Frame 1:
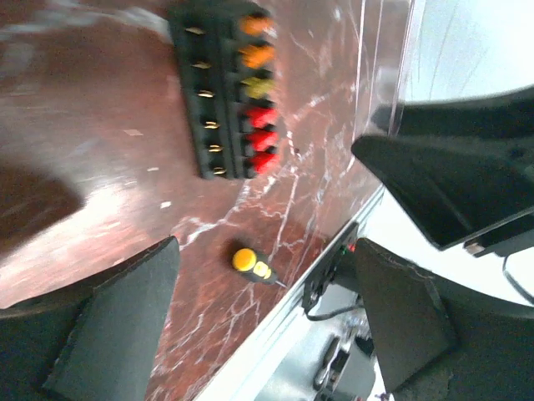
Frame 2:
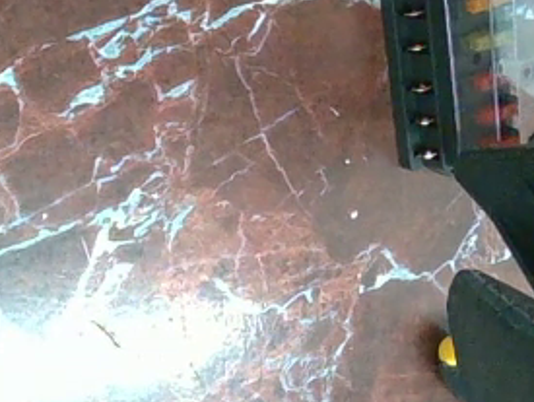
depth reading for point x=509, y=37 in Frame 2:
307 mm
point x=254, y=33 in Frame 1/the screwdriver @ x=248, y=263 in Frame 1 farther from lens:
The screwdriver @ x=248, y=263 in Frame 1
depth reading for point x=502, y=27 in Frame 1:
543 mm
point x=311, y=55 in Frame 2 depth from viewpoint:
305 mm
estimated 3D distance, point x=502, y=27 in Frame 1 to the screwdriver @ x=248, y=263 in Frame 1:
607 mm
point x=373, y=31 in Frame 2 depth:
320 mm
